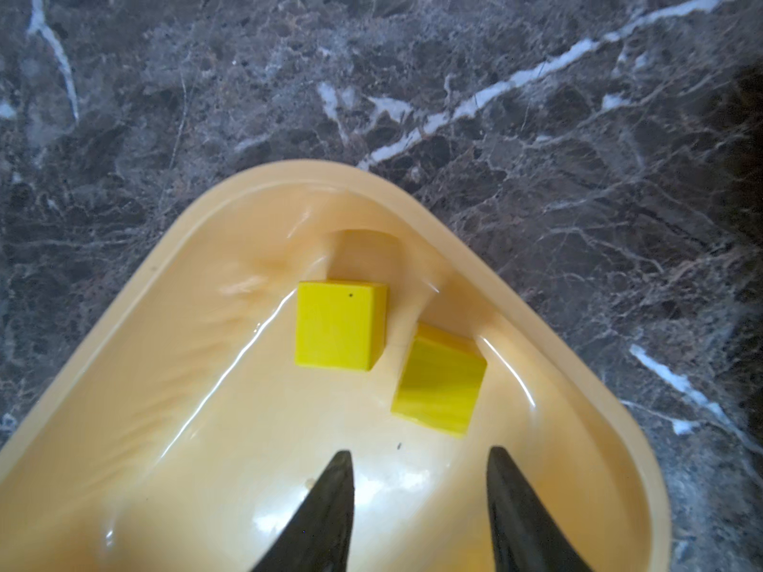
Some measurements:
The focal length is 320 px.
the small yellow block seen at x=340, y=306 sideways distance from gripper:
Left: 3.0 cm
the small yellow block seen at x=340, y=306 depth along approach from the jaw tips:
4.0 cm
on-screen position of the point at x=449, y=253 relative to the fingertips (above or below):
Above
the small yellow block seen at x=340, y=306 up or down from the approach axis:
Up
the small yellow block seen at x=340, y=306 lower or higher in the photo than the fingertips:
Higher
